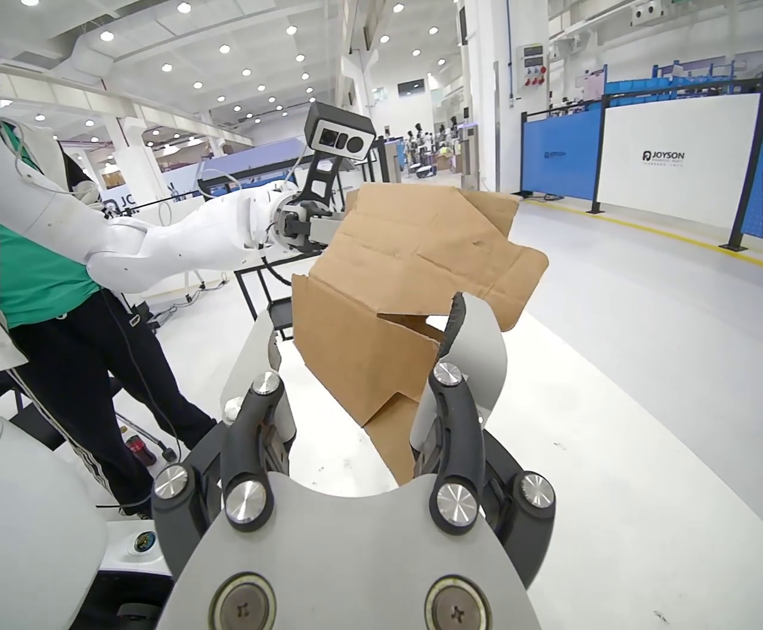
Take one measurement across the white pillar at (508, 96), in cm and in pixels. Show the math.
Physical size ≈ 101.9 cm
Edges: (471, 96), (547, 96)
Size in pixels = 547 − 471 = 76 px
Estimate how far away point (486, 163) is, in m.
4.117
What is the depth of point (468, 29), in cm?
341.9
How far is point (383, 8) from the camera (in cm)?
404.8
